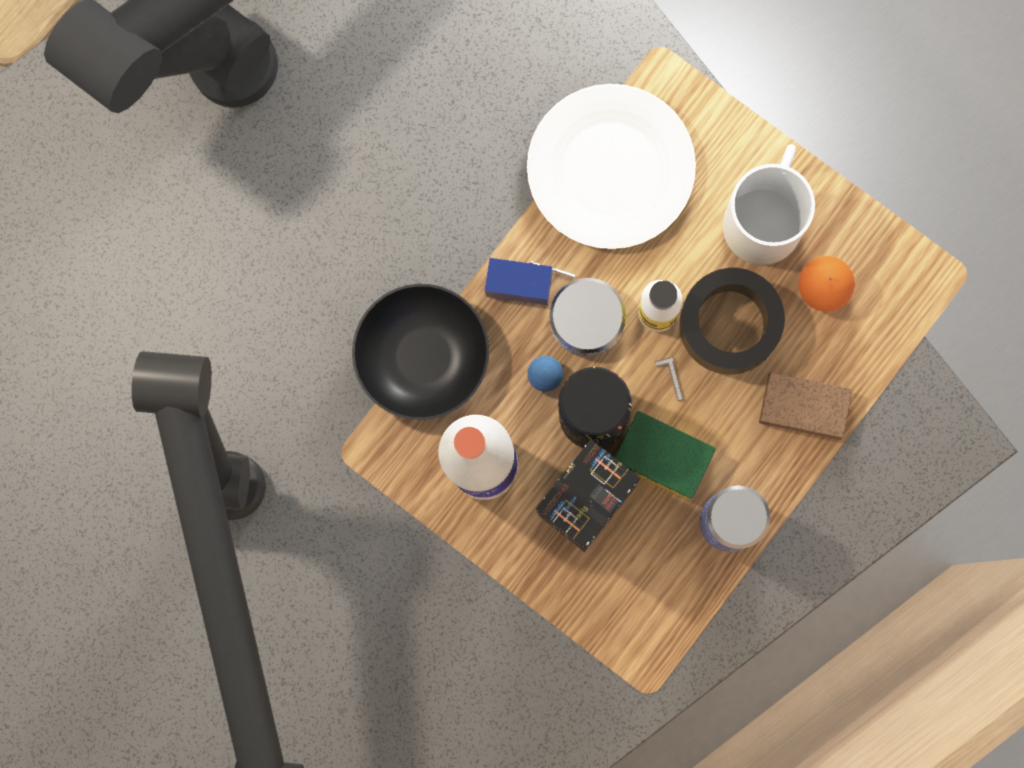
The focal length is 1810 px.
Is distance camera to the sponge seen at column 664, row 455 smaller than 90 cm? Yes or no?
No.
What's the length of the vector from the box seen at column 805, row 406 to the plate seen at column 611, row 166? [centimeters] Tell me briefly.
About 35 cm, straight-line.
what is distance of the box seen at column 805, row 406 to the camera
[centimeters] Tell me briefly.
Approximately 199 cm.
